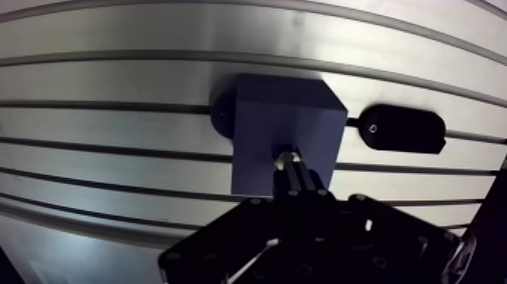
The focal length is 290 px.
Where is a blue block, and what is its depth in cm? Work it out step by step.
Pixel: (291, 112)
Opposite edges: (234, 134), (341, 137)
Apparent span = √((341 - 234)² + (137 - 134)²) = 107 px
Real span ≈ 7.3 cm
Depth = focal length · real span / apparent span = 290 · 7.3 / 107 = 19.8 cm
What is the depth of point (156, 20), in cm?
21.7
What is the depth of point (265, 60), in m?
0.24
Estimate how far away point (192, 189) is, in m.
0.30
